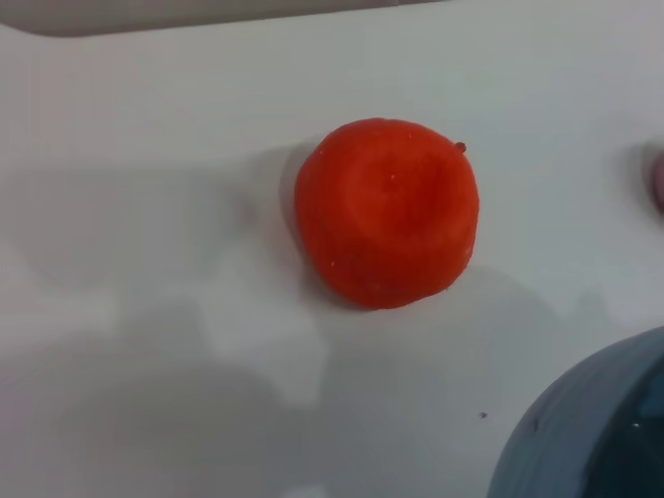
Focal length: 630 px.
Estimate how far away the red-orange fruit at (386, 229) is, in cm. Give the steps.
Physical size ≈ 8.1 cm
Opposite edges: (386, 119), (386, 308)
Size in the image = 308 − 119 = 189 px
Distance from the camera = focal length × physical size / size in the image = 630 × 8.1 / 189 = 27.0 cm
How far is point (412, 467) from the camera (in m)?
0.272
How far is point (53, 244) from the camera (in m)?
0.258
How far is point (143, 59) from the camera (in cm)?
30.0
